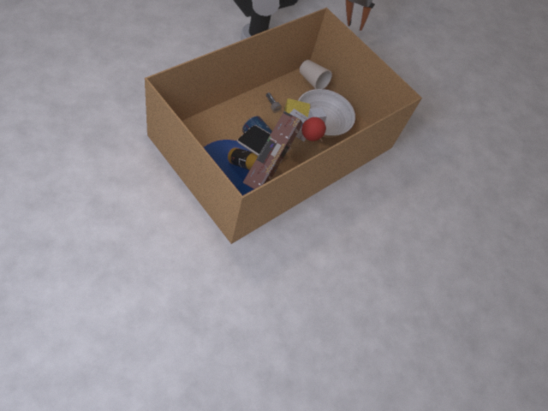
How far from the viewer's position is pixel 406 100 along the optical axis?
55.75 inches

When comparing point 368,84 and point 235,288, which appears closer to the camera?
point 235,288

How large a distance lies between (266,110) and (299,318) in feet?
2.112

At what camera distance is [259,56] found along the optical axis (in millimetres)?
1462

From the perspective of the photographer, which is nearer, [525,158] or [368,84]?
[368,84]

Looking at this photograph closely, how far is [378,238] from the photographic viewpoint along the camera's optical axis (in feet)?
4.525

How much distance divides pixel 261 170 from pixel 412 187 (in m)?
0.505

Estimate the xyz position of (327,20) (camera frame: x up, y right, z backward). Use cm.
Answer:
(54.7, 15.8, -151.5)

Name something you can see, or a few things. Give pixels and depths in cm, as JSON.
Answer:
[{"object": "box", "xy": [273, 151], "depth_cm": 122.6}]

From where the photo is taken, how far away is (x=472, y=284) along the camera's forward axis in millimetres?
1356

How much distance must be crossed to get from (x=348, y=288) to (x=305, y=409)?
31.5 cm

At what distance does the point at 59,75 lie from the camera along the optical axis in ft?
4.832

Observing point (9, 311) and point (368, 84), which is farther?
point (368, 84)

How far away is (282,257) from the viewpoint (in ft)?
4.261

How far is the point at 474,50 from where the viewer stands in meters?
1.876

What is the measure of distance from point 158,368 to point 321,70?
37.23 inches

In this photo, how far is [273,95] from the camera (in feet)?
5.175

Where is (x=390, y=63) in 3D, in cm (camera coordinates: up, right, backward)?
(48.4, 39.6, -175.4)
